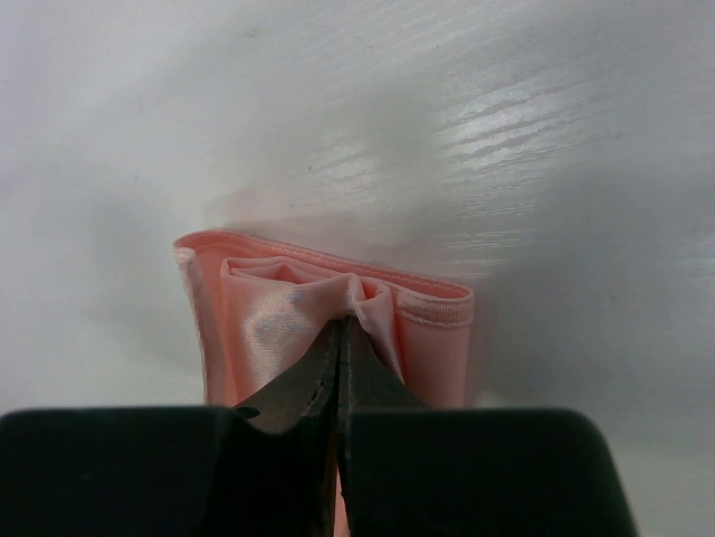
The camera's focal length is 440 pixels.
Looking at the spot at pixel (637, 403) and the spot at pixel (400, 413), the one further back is the spot at pixel (637, 403).
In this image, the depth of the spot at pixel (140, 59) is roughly 17.0 cm.
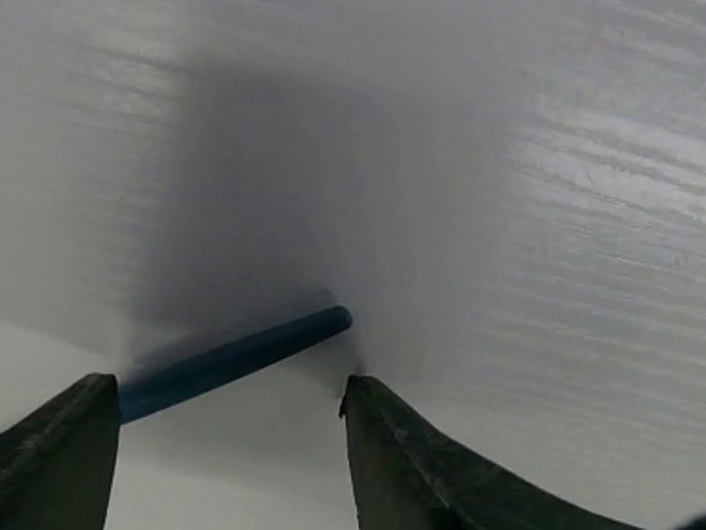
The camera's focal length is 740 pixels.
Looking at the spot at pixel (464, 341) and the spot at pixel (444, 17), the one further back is the spot at pixel (464, 341).
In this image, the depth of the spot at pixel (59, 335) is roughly 15.2 cm.
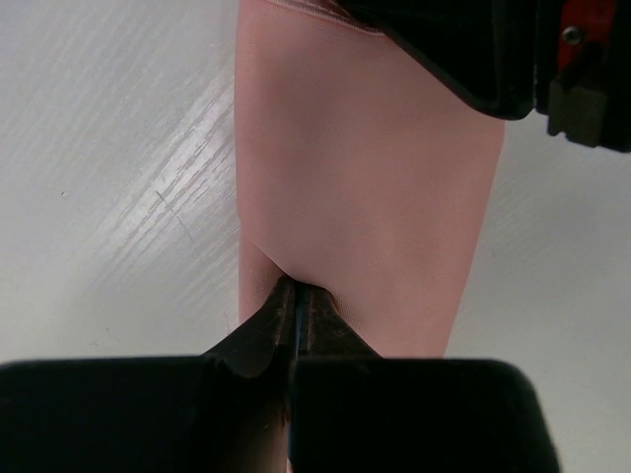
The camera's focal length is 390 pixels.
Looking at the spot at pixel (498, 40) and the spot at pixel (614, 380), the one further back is the spot at pixel (614, 380).
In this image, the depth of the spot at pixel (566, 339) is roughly 18.2 cm.
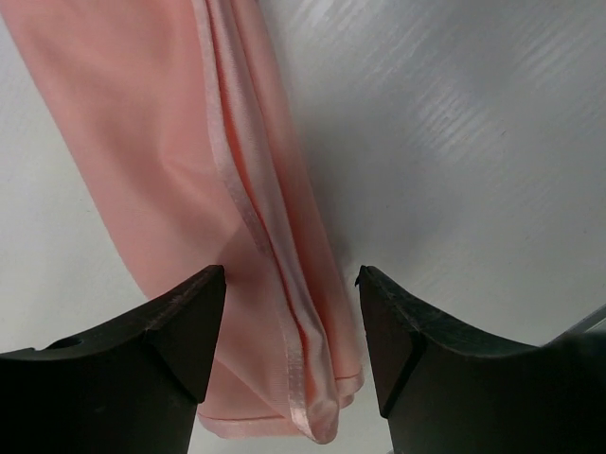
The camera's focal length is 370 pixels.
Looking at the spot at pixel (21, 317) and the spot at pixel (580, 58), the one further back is the spot at pixel (21, 317).
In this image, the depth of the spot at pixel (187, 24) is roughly 12.9 cm.
